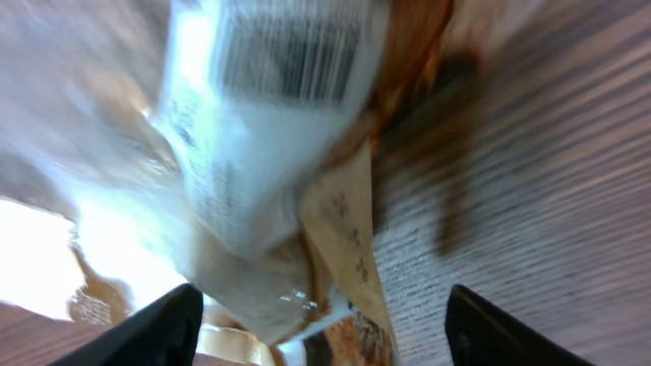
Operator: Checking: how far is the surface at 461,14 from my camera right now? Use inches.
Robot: 3.2 inches
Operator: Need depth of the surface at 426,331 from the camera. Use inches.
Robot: 4.9 inches
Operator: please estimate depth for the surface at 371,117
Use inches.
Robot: 3.6 inches
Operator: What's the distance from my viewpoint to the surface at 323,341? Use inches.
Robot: 4.3 inches
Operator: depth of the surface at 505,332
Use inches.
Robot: 2.6 inches
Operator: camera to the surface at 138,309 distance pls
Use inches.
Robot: 5.4 inches
